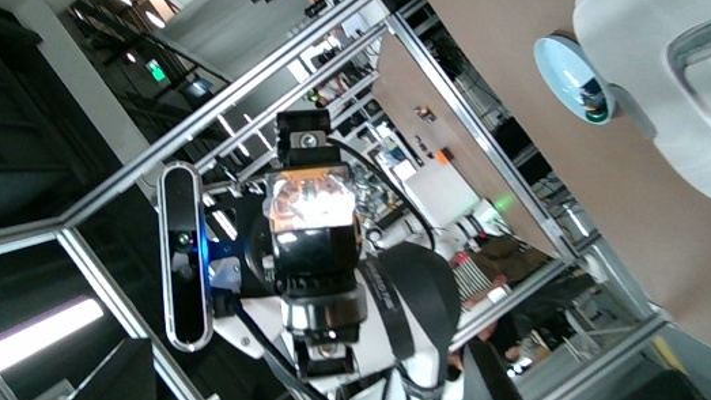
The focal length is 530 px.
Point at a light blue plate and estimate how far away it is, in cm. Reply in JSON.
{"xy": [560, 60], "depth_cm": 91.5}
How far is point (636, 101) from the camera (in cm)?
49.0
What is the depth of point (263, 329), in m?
0.353
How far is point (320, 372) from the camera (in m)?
0.286
